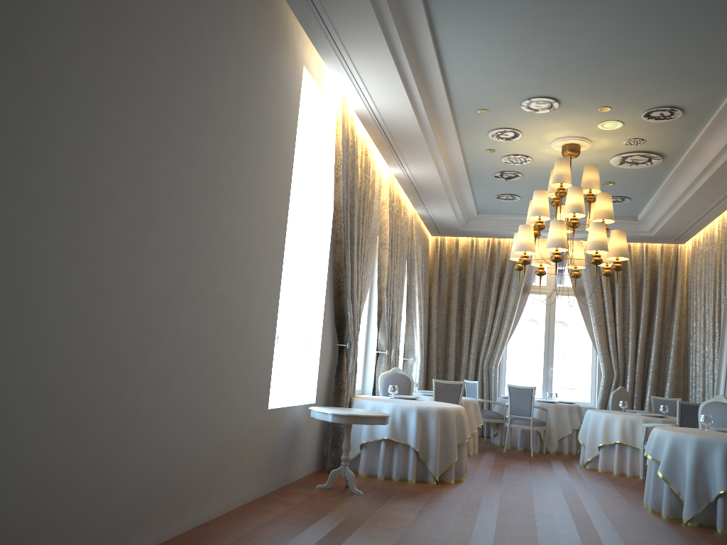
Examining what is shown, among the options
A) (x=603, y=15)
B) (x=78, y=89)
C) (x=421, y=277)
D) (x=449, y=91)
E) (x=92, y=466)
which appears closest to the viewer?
(x=78, y=89)

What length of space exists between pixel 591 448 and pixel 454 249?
5.32 metres

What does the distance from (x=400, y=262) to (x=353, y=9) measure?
5.59 metres

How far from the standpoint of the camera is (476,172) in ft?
32.0

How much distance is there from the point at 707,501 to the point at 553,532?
1819 millimetres

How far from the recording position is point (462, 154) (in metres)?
9.01

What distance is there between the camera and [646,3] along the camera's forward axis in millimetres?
5117

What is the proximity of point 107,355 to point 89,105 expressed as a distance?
1.31 meters

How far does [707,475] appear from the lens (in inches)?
234

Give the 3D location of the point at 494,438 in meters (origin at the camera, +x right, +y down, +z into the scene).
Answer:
(2.41, 3.06, 11.59)

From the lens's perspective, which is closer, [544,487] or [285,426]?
[285,426]

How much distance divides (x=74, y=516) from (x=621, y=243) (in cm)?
661

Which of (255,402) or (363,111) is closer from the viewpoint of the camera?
(255,402)

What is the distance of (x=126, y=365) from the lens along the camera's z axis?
358 centimetres

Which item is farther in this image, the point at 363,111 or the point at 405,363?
the point at 405,363

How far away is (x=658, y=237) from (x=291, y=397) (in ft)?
27.1

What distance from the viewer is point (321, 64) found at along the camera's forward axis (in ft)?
21.8

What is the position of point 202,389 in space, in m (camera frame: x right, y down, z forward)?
(-1.14, 0.83, 4.46)

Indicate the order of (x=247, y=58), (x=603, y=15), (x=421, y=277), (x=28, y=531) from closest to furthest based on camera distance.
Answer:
(x=28, y=531)
(x=247, y=58)
(x=603, y=15)
(x=421, y=277)

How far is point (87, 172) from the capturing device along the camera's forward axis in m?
3.19

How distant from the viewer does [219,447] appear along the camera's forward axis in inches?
187

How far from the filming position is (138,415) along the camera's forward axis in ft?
12.2

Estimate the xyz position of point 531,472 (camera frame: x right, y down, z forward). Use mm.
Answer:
(2238, 2664, 8393)
